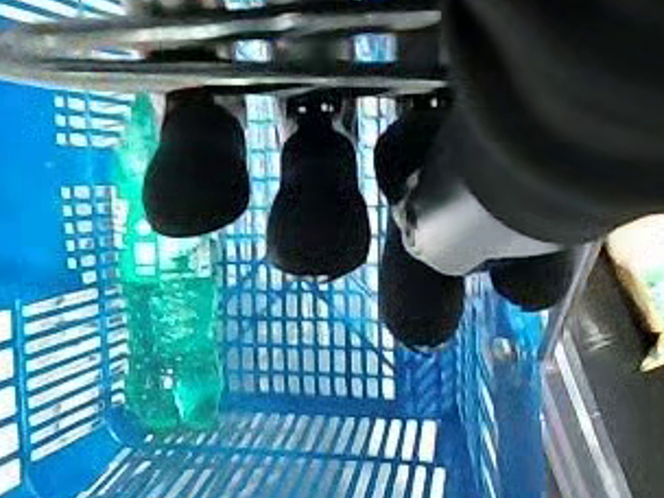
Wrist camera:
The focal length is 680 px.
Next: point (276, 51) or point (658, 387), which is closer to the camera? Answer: point (276, 51)
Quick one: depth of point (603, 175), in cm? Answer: 6.9
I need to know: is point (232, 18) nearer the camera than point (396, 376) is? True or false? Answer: True.
